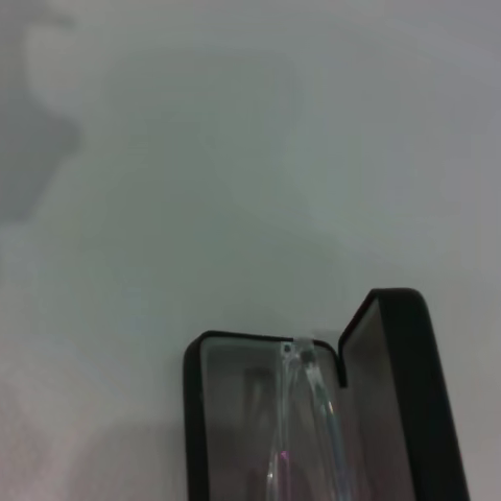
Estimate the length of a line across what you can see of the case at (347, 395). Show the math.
Actual size ≈ 9.2 cm
Endpoints: (184, 395), (446, 395)
Size in pixels = 446 − 184 = 262 px
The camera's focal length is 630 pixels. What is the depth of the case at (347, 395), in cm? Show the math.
Depth = focal length × actual size ÷ size in pixels = 630 × 9.2 ÷ 262 = 22.1 cm
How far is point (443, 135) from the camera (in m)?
0.392
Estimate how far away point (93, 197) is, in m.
0.259
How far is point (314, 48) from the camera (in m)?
0.371
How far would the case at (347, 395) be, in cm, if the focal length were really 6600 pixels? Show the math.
Depth = focal length × actual size ÷ size in pixels = 6600 × 9.2 ÷ 262 = 231.8 cm
